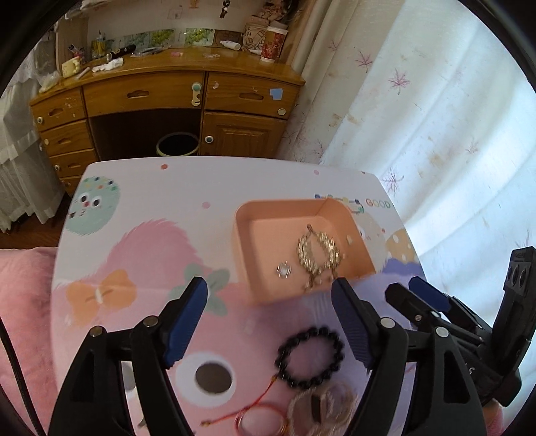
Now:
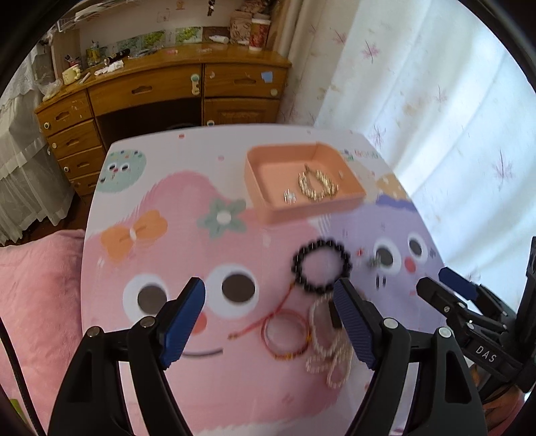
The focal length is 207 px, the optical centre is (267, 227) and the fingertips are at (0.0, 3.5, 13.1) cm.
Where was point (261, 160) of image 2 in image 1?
[254, 217]
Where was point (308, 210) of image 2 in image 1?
[304, 288]
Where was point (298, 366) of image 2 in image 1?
out of view
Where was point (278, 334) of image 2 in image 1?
[253, 425]
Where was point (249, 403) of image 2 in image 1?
out of view
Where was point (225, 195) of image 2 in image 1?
[206, 262]
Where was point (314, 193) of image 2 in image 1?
[314, 266]
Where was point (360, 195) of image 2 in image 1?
[369, 273]
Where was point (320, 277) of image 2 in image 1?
[306, 370]
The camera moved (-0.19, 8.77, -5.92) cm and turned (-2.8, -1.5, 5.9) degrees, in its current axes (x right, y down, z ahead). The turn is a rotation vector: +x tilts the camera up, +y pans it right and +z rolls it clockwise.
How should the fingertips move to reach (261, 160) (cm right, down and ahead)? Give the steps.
In image 1: (254, 217)
Lens distortion: small
Corrected for the turn = (254, 217) rotated by (2.8, 1.5, -5.9) degrees = (258, 208)
Shift in y = 208 - 160 = 48 px
Pixels from centre = 208 - 227 = -19 px
Depth = (focal length * move down - pixels from centre * move ahead) / shift = (207 * 8.77 - (-19) * (-5.92)) / 48 = (1815.39 - 112.48) / 48 = 1702.91 / 48 = 35.5 cm
Right of the camera ~ -1.0 cm
Down from the camera ~ -11.9 cm
Offset = (right, down, depth) - fingertips = (-1.0, -11.9, 35.5) - (0.0, 3.5, 13.1) = (-1.0, -15.4, 22.4) cm
If I closed now, would that point be between the fingertips? no
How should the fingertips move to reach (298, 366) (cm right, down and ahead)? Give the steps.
In image 1: out of view, so can't triangulate
Depth by eye ~ 20.6 cm
Right of the camera ~ 3.8 cm
Down from the camera ~ 16.7 cm
Offset = (right, down, depth) - fingertips = (3.8, 16.7, 20.6) - (0.0, 3.5, 13.1) = (3.8, 13.2, 7.5) cm
If I closed now, would that point be between the fingertips? no
